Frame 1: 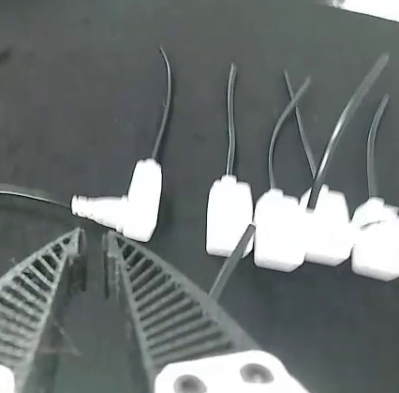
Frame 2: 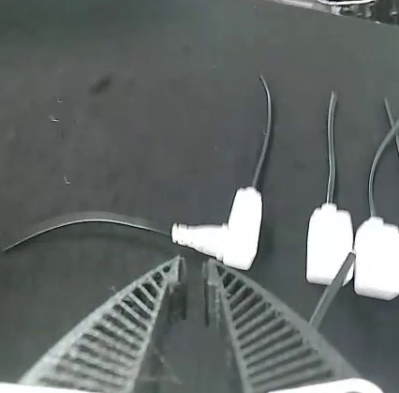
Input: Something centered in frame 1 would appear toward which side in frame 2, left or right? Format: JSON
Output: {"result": "right"}
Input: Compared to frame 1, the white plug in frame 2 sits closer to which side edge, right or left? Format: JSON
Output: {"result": "right"}
